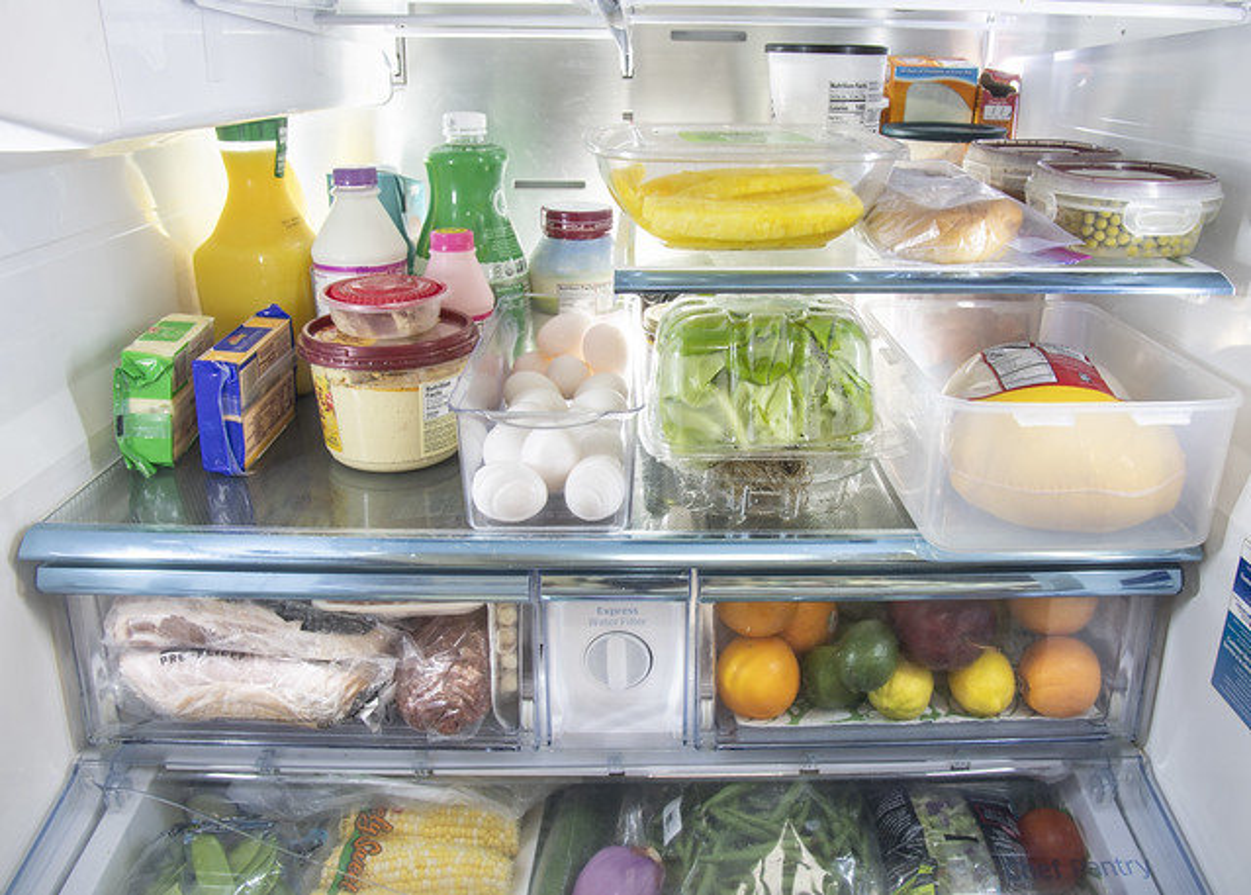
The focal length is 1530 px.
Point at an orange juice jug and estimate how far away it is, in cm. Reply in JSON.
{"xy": [257, 235], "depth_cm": 133.8}
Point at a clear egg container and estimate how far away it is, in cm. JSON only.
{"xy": [551, 423], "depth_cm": 111.4}
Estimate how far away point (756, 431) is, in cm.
112.2
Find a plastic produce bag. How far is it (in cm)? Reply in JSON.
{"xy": [960, 222], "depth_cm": 109.0}
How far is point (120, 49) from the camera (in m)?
0.95
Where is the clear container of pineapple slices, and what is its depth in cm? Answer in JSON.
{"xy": [742, 183], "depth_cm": 107.6}
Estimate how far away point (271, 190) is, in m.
1.34
